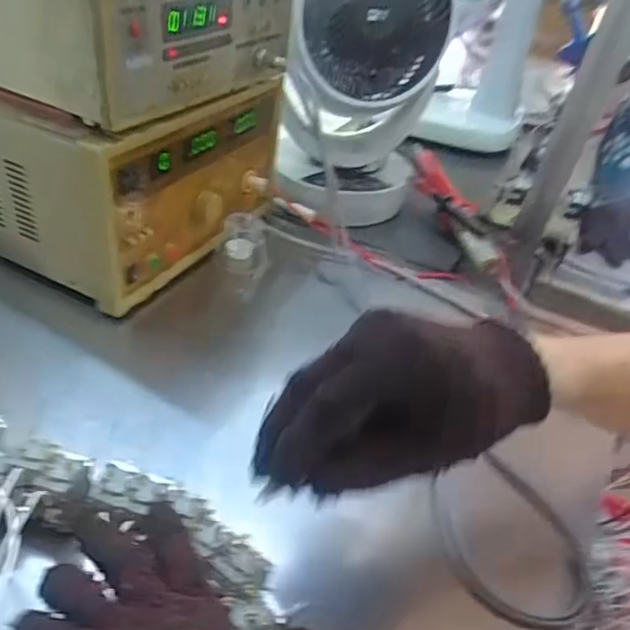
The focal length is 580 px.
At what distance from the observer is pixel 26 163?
51.7 centimetres

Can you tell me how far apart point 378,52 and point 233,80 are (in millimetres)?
220

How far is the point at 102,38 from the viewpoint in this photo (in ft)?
1.41

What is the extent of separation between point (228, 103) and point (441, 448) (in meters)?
0.46

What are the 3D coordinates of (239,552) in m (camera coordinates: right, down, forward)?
(-0.045, 0.143, 0.332)

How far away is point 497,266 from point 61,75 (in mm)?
534

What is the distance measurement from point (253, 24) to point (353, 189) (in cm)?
24.8

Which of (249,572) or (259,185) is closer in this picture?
(249,572)

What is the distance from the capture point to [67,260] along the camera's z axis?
56.1cm

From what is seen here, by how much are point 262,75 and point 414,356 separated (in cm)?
45.6

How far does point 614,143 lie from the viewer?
50.31 inches

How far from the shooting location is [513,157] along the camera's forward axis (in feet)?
3.56

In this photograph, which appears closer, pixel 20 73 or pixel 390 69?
pixel 20 73

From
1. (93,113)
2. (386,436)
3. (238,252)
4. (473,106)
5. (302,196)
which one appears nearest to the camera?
(386,436)

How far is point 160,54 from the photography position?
498 millimetres

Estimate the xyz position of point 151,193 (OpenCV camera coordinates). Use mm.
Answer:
(-159, -115, 559)

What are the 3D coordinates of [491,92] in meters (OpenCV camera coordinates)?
(0.299, -0.377, 1.090)

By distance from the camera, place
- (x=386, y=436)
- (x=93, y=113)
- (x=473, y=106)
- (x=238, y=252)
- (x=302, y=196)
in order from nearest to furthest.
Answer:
(x=386, y=436) → (x=93, y=113) → (x=238, y=252) → (x=302, y=196) → (x=473, y=106)

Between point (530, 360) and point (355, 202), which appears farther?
point (355, 202)

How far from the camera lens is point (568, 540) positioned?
0.43 meters

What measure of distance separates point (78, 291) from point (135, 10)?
0.26 metres

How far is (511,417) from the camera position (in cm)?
32.0

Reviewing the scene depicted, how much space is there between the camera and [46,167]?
1.664ft
